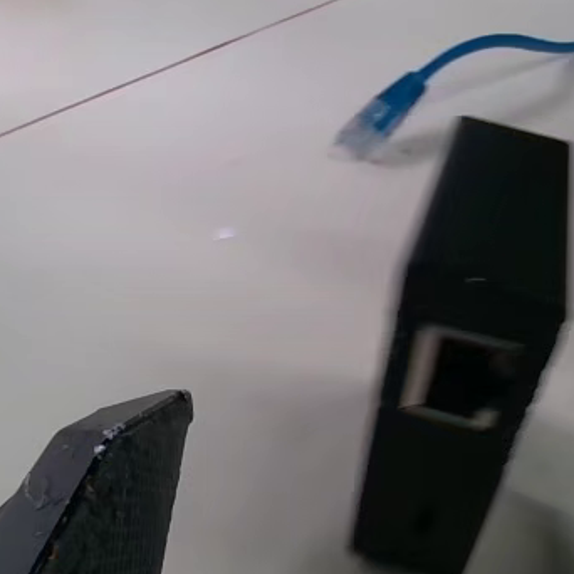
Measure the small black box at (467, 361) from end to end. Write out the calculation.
Real span: about 7.5 cm
Edges: (414, 570), (527, 133)
Span in the image = sqrt((527 - 414)^2 + (570 - 133)^2) = 451 px
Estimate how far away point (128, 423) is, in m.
0.08
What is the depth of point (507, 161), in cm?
10.3
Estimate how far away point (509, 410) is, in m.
0.09
